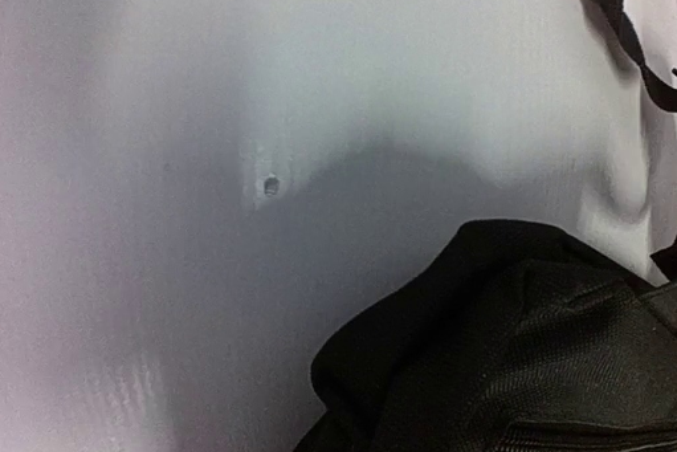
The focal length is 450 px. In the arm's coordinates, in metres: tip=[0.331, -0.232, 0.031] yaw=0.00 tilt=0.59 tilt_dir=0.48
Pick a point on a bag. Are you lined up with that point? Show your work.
Bag: at (530, 373)
Spot straight below the gripper: (349, 363)
Gap right in the image ~ 0.056 m
Gap up in the image ~ -0.017 m
Image right, in the arm's axes = (cos(yaw), sin(yaw)) = (cos(0.00), sin(0.00)) = (1.000, 0.000)
Image up, in the arm's axes = (-sin(yaw), cos(yaw)) = (0.000, 1.000)
Move = gap right * image right + gap up * image up = 0.056 * (1.000, 0.000) + (-0.017) * (0.000, 1.000) = (0.056, -0.017) m
Goal = tip + move = (0.331, -0.232) + (0.056, -0.017) = (0.387, -0.249) m
Distance to move = sqrt(0.056**2 + (-0.017)**2) = 0.059 m
Lined up (within 0.02 m)? 0.059 >= 0.02, so no
